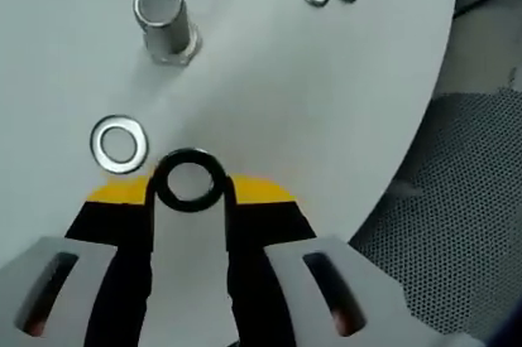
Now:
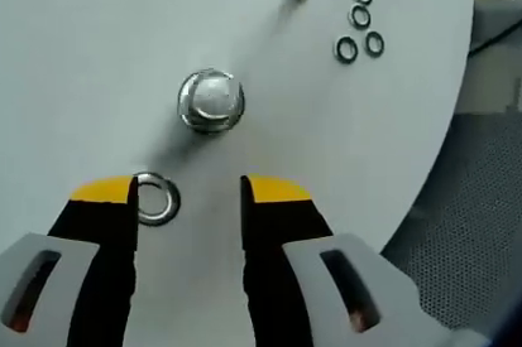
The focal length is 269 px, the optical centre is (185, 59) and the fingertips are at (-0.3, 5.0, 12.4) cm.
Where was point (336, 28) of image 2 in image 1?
out of view
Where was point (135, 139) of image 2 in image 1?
[109, 92]
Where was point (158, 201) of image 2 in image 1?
[126, 147]
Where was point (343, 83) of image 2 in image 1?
[313, 27]
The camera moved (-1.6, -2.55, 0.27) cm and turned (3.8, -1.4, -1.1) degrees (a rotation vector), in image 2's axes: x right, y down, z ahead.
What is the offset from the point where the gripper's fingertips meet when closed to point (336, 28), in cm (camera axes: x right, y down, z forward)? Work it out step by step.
Same point in image 1: out of view, so can't triangulate
Depth by eye ≈ 16.2 cm
Right of the camera ≈ 10.3 cm
Down from the camera ≈ -2.1 cm
Offset = (right, down, depth) - fingertips = (10.3, -2.1, 16.2) - (-0.3, 5.0, 12.4) = (10.6, -7.1, 3.8) cm
Would the fingertips close on that exact spot? no
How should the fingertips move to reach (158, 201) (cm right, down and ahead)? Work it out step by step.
Same point in image 1: (126, 147)
Lens distortion: too large to triangulate
Depth by eye ≈ 14.7 cm
Right of the camera ≈ -1.6 cm
Down from the camera ≈ 8.7 cm
Offset = (right, down, depth) - fingertips = (-1.6, 8.7, 14.7) - (-0.3, 5.0, 12.4) = (-1.3, 3.7, 2.3) cm
Would the fingertips close on that exact spot? no
